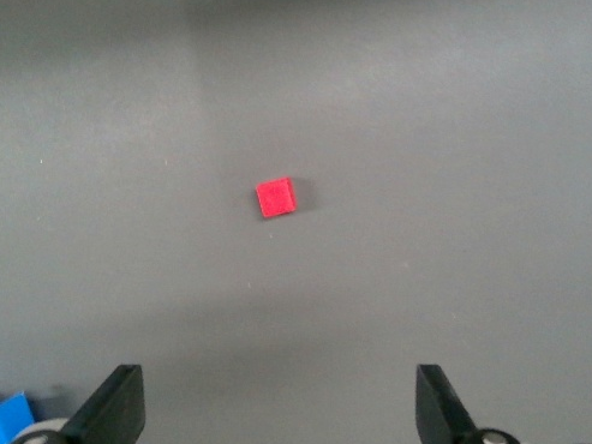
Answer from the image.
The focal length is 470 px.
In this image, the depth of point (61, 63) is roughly 542mm.
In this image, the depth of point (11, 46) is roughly 543mm.
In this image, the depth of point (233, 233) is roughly 560mm.
